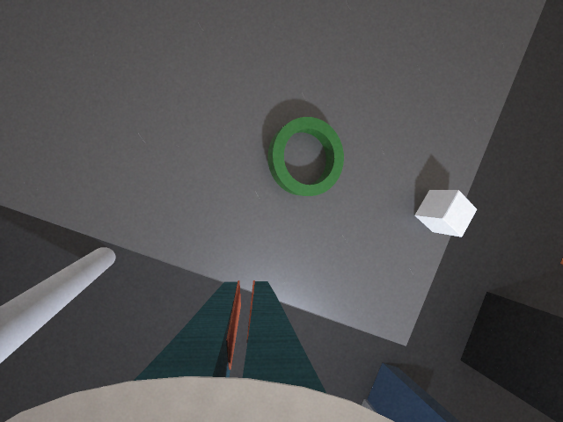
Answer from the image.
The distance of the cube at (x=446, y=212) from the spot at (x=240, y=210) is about 31.8 cm.
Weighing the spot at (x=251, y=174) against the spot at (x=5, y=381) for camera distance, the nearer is the spot at (x=251, y=174).
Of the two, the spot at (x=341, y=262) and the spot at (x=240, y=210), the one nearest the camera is the spot at (x=240, y=210).
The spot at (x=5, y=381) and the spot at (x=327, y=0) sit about 166.3 cm from each other.
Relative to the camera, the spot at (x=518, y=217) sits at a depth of 197.6 cm.
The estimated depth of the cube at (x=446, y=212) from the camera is 39.1 cm.
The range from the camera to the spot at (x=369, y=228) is 41.2 cm.
